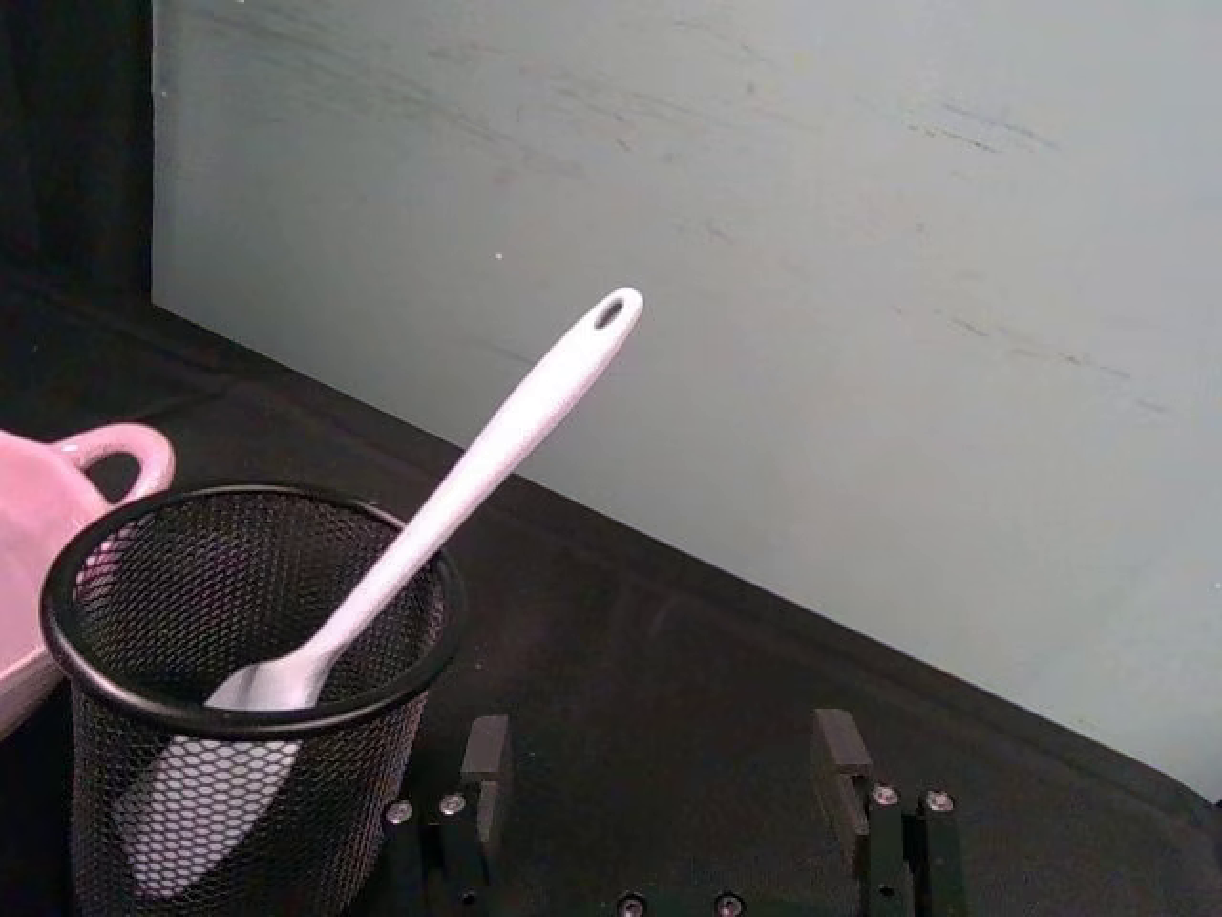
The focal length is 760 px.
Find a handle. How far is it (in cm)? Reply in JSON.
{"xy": [562, 377], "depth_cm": 20.0}
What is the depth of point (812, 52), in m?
0.589
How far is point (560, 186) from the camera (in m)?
0.687
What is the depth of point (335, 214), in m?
0.766
